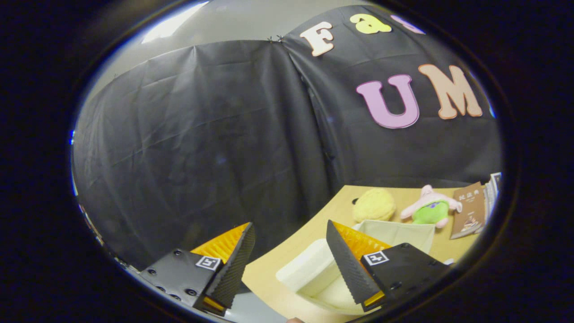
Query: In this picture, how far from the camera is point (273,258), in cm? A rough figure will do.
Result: around 48 cm
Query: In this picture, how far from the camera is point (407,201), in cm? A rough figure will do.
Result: around 48 cm
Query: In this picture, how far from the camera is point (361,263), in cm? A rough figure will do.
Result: around 6 cm
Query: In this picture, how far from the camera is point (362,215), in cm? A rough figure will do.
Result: around 47 cm
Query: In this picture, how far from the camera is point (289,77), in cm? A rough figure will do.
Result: around 84 cm
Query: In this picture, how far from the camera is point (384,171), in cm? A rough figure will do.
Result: around 78 cm
